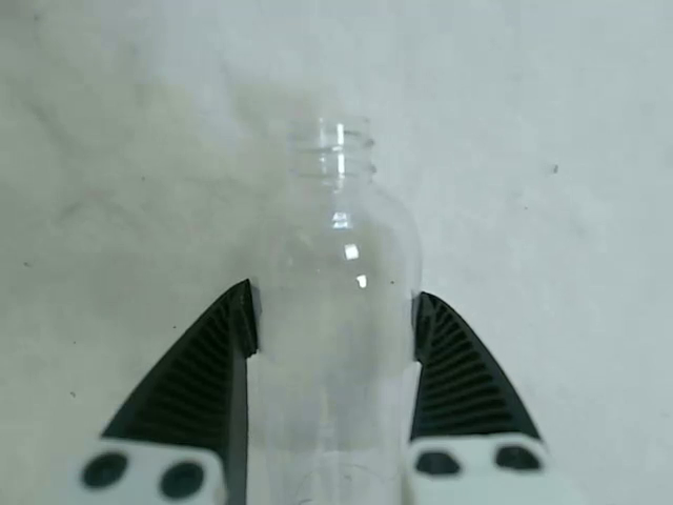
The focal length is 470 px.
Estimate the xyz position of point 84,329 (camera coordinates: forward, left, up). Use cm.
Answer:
(14.0, 7.8, -2.3)

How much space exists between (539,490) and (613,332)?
0.299 feet

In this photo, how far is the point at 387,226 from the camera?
0.13 meters

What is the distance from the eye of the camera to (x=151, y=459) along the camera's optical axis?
2.99 inches

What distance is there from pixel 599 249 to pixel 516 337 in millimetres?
35

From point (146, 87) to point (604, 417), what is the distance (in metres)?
0.17

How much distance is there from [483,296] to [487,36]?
7.2cm

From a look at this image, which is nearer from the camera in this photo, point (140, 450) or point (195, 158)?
point (140, 450)

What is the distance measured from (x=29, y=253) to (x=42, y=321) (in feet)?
0.07

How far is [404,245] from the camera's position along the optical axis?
0.14 meters

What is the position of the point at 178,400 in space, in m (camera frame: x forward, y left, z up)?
(0.092, 0.033, -0.028)

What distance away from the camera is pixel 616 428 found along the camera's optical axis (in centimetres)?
15.5

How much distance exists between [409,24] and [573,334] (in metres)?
0.10

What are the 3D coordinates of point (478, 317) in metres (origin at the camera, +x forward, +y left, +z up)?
(0.143, -0.039, -0.019)

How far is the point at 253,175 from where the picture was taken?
5.11 inches

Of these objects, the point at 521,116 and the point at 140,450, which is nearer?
the point at 140,450

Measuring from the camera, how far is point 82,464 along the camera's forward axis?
75 millimetres

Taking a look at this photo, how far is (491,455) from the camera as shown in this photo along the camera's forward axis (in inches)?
3.09

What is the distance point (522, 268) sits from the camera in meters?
0.14

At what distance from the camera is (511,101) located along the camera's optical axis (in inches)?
5.03
